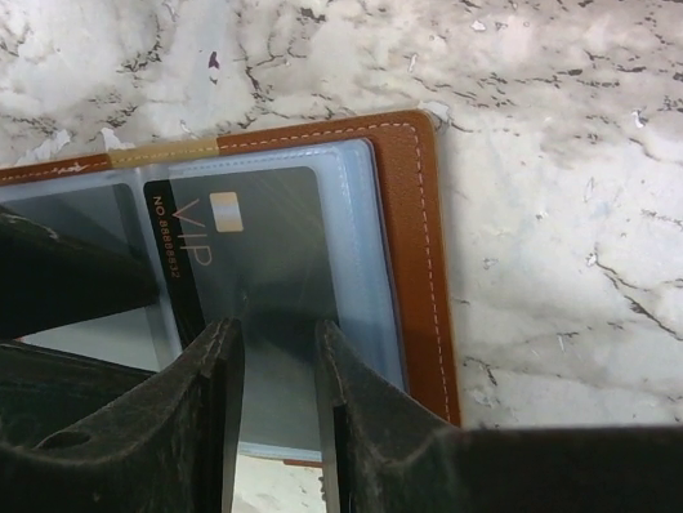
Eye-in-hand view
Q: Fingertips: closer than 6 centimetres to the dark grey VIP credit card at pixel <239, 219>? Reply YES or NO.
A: YES.
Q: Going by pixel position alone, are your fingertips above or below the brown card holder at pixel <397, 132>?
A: Below.
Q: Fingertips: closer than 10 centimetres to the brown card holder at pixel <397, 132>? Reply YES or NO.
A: YES.
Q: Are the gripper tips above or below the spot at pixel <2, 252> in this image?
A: Below.
